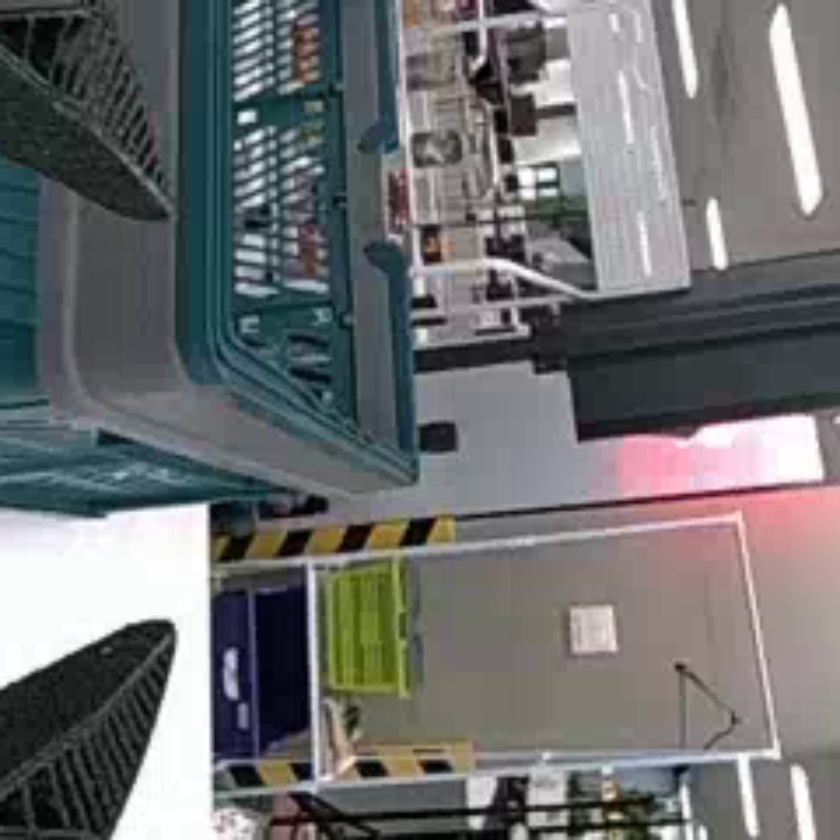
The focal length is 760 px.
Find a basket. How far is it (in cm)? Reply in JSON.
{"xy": [369, 586], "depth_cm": 193.5}
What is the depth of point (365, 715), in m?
2.19
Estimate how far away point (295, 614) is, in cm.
208.3
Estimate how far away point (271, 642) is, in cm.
202.2
